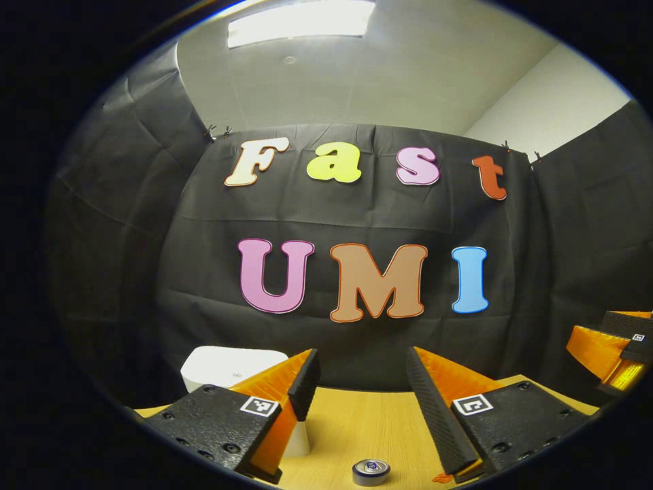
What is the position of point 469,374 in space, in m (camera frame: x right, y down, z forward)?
(0.076, 0.085, 0.080)

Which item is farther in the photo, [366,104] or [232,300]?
[366,104]

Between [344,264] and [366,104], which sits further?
[366,104]

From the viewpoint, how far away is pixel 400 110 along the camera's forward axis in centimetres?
155.6

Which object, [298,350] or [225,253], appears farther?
[225,253]

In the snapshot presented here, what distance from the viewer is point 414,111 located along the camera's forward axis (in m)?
1.513

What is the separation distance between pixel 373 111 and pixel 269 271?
188.0 cm

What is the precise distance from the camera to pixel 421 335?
64.4 cm

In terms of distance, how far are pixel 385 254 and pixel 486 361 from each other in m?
0.614

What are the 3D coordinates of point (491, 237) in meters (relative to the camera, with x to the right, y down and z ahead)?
(0.589, -0.035, 0.610)

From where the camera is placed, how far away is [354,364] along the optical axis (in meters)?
0.663

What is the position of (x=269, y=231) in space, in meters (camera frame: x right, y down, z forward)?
(-0.220, -0.056, 0.797)

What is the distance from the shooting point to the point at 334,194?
80.4 cm

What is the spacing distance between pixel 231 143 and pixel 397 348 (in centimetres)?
132.3

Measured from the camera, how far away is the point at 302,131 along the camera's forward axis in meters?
0.929

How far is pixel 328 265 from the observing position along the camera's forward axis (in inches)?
28.83

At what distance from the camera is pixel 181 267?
78.6 centimetres

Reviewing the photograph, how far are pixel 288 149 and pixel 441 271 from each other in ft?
2.873

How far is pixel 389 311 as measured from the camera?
0.677m

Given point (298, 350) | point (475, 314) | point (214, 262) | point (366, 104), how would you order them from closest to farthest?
1. point (475, 314)
2. point (298, 350)
3. point (214, 262)
4. point (366, 104)

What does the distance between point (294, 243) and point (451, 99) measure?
1906mm

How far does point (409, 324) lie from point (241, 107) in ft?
8.190

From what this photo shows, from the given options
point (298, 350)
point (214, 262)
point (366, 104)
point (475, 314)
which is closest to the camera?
point (475, 314)
